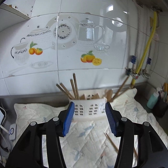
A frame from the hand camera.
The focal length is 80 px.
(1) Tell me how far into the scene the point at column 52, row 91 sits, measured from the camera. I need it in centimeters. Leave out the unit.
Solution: 37.0
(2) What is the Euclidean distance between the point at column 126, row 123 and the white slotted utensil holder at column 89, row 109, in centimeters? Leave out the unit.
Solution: 27.0
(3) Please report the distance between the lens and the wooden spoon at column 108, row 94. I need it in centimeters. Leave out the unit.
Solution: 36.4
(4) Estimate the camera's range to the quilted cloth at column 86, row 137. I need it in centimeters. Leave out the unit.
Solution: 28.3
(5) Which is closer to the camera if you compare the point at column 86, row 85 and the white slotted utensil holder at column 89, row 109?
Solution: white slotted utensil holder at column 89, row 109
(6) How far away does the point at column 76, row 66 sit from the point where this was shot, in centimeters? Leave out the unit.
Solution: 34.1
